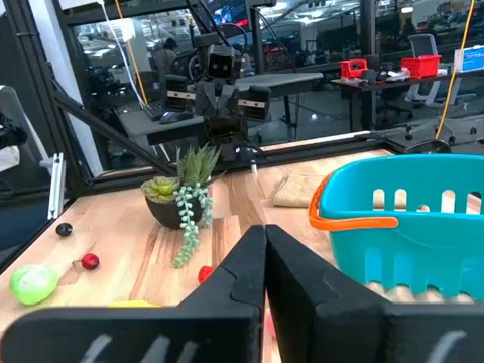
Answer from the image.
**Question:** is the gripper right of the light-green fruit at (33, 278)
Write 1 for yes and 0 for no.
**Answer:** 1

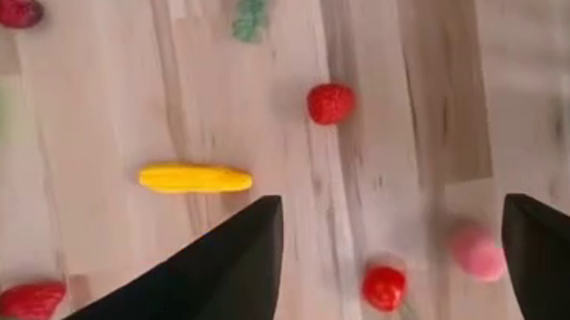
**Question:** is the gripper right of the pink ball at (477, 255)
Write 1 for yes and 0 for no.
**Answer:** 0

